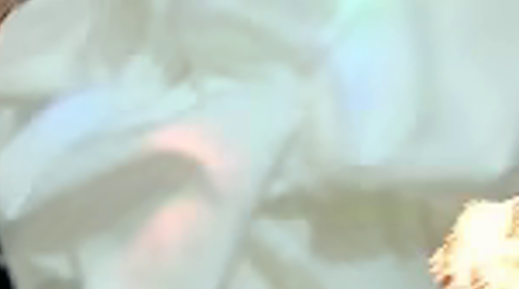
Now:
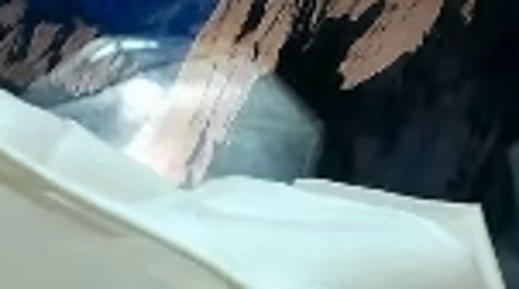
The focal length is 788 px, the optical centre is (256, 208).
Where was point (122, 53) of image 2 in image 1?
out of view
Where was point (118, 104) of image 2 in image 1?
out of view
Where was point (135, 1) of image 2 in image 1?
out of view
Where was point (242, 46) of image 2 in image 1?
out of view
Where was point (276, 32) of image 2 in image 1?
out of view
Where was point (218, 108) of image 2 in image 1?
out of view
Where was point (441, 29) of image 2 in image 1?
out of view
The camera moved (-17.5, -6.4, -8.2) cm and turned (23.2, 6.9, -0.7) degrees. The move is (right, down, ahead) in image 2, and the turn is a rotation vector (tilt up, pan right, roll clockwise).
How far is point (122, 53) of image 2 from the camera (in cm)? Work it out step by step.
In image 1: out of view, so can't triangulate
Estimated depth ~ 70.7 cm
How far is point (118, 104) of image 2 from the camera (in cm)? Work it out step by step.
In image 1: out of view, so can't triangulate
Estimated depth ~ 68.3 cm
